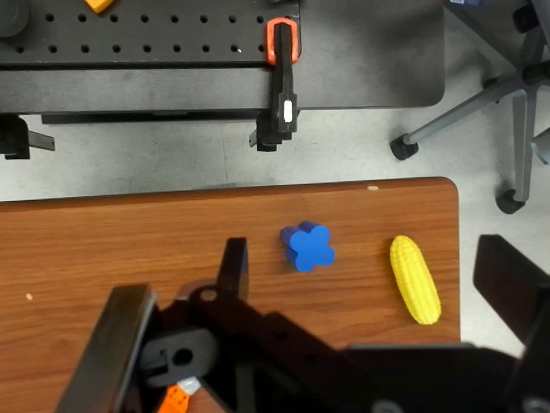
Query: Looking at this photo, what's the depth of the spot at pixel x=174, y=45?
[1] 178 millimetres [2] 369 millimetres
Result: [2]
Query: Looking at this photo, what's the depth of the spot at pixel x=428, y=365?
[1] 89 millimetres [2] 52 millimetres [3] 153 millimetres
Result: [1]
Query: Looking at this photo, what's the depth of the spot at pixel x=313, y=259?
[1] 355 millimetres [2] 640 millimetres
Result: [1]
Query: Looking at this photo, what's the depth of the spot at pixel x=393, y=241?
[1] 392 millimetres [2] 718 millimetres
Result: [1]
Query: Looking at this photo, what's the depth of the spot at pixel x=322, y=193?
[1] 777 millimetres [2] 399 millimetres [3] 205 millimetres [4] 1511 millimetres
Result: [2]
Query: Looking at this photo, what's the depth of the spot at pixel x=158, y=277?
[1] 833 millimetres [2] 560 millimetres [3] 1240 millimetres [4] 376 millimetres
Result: [4]
